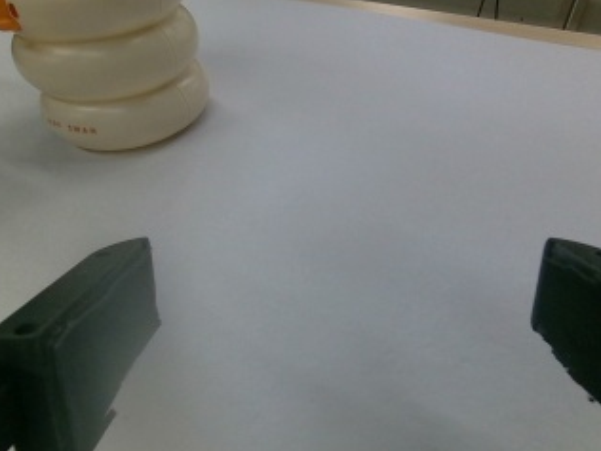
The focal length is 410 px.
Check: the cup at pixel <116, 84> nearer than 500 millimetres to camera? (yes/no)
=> yes
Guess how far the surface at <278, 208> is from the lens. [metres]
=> Maybe 0.204 metres.
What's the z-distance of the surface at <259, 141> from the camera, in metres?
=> Estimated at 0.249 metres.
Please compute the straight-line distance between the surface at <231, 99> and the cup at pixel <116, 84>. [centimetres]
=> My estimate is 8.8 centimetres.
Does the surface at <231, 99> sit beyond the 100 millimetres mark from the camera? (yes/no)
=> yes
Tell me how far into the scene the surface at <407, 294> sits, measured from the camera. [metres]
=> It's roughly 0.162 metres from the lens.
